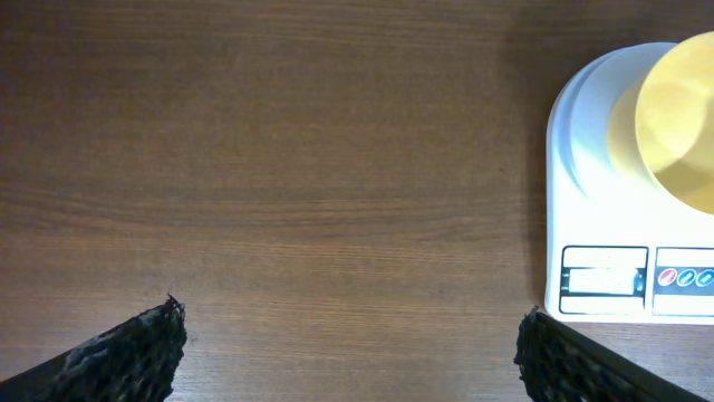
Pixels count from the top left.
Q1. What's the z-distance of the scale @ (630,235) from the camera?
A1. 28.3 cm

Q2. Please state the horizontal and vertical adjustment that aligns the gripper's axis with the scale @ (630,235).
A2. 21.6 cm to the right, 7.6 cm down

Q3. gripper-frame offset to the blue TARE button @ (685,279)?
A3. 26.1 cm to the right, 10.9 cm down, 15.8 cm forward

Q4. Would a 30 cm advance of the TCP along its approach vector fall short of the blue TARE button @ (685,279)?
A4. Nope

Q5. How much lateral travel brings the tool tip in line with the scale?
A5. 21.6 cm to the right

